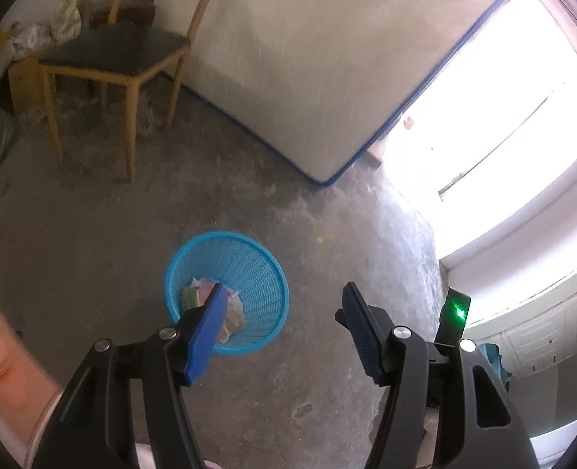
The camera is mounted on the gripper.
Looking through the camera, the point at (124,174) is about 63.5 centimeters away.
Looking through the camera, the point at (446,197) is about 191.6 centimeters away.
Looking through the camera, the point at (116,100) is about 73.7 centimeters away.
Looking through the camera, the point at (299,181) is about 101.8 centimeters away.
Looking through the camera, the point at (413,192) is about 161.2 centimeters away.
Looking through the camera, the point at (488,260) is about 113.8 centimeters away.
